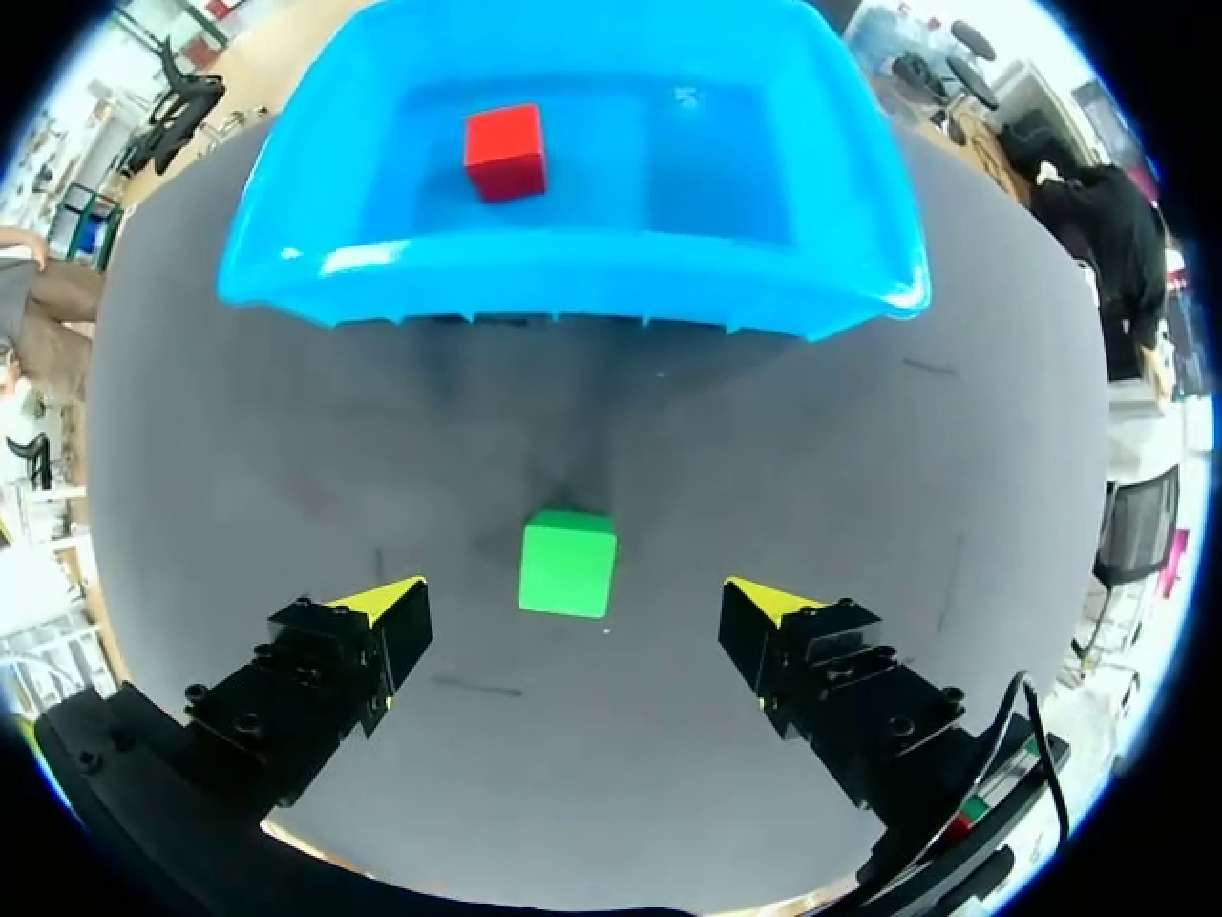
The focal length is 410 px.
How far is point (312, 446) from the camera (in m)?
0.159
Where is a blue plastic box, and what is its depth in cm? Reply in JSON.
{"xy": [728, 182], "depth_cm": 14.6}
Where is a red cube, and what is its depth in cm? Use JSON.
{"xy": [503, 153], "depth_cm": 12.0}
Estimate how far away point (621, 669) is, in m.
0.154
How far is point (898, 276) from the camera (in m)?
0.083
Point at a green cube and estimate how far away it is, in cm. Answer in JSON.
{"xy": [566, 545], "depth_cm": 12.5}
